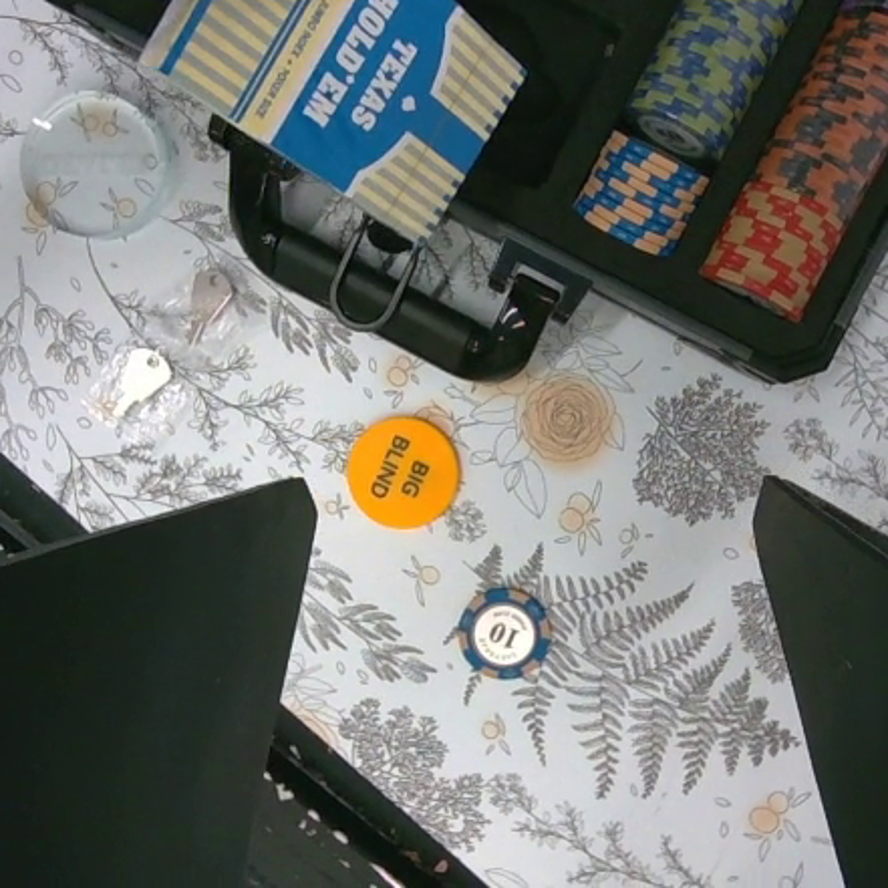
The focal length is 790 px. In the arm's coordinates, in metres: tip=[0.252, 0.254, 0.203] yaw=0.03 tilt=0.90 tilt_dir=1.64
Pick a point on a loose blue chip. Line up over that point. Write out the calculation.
Loose blue chip: pixel (508, 627)
Where the gripper would land: (555, 454)
Gap right in the image ≈ -0.021 m
Gap up in the image ≈ -0.074 m
Image right, in the arm's axes = (cos(yaw), sin(yaw)) = (cos(0.03), sin(0.03)) = (1.000, 0.030)
Image up, in the arm's axes = (-sin(yaw), cos(yaw)) = (-0.030, 1.000)
Move = gap right × image right + gap up × image up = -0.021 × (1.000, 0.030) + (-0.074) × (-0.030, 1.000) = (-0.019, -0.075) m
Target = tip + move = (0.252, 0.254) + (-0.019, -0.075) = (0.233, 0.179) m
Distance to move = √((-0.019)² + (-0.075)²) = 0.077 m
Lined up already (within 0.02 m)? 0.077 ≥ 0.02, so no
